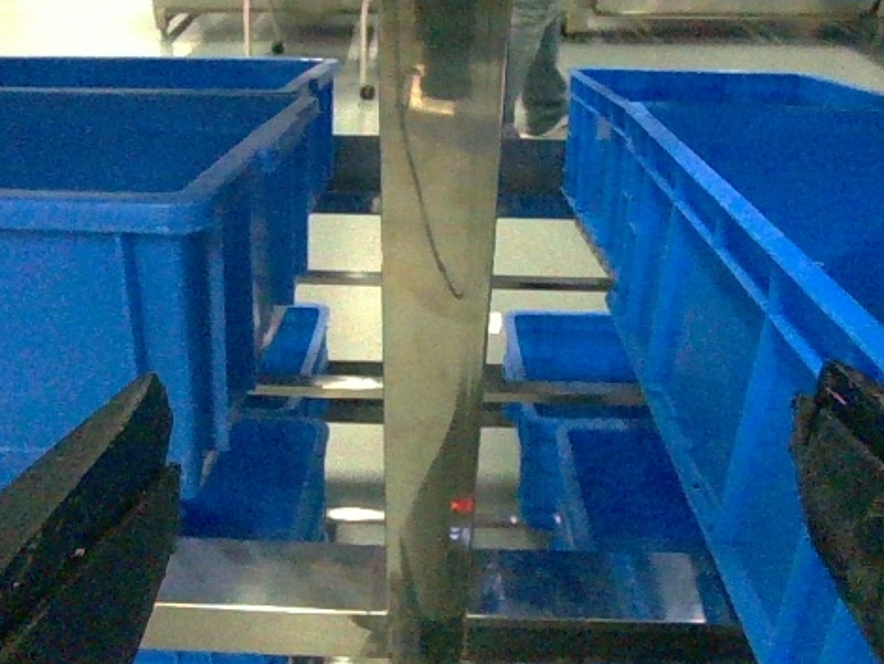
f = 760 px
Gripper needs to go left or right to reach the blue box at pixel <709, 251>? Right
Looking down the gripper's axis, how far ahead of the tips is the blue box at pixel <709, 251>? 0.266 m
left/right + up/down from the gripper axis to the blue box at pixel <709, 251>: 0.143 m to the right, then 0.145 m down
